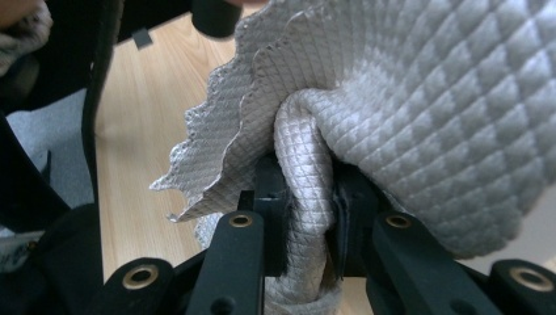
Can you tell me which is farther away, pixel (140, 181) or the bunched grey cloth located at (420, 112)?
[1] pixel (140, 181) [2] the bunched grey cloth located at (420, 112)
[1]
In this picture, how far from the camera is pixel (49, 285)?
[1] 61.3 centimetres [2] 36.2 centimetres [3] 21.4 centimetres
[3]
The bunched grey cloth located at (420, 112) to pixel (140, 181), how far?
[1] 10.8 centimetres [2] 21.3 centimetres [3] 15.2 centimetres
[2]
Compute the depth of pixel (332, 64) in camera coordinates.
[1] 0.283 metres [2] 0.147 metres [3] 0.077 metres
[3]
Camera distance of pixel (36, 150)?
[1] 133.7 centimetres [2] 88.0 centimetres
[1]
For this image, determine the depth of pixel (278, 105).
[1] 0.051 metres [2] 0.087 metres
[2]
